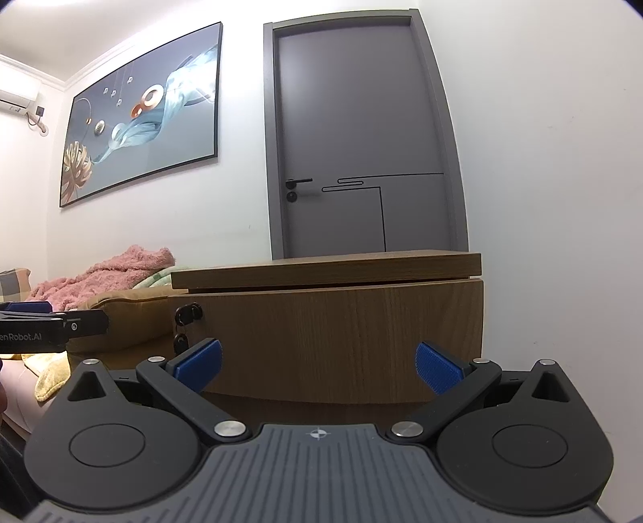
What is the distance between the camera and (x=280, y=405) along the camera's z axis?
0.352 meters

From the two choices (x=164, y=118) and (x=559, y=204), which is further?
(x=164, y=118)

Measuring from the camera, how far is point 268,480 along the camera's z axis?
42mm

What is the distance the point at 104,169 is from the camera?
5.015ft

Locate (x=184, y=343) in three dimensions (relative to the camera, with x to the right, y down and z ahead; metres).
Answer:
(-0.162, 0.088, 0.331)

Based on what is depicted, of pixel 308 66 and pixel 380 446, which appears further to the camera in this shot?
pixel 308 66

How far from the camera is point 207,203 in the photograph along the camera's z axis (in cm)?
145.2

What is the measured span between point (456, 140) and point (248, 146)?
3.338ft

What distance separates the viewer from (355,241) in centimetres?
140.8

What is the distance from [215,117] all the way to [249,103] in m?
0.198

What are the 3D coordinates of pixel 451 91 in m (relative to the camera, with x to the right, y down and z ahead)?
(0.617, -0.829, 1.118)

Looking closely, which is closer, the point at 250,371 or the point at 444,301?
the point at 444,301

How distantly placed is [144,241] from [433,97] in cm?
175.6

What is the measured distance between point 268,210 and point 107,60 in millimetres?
2026

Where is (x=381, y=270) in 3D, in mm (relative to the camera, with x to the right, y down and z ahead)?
(67, 0, 317)

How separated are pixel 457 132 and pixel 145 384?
4.804ft

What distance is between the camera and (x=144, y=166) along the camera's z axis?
4.837 ft

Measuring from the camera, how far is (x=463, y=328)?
0.288 metres

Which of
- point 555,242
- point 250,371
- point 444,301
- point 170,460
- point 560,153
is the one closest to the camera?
point 170,460

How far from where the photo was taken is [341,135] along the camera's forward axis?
1.379m

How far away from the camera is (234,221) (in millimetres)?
1436

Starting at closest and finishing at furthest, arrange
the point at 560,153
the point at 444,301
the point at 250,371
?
the point at 444,301 → the point at 250,371 → the point at 560,153

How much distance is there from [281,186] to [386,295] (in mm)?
1198
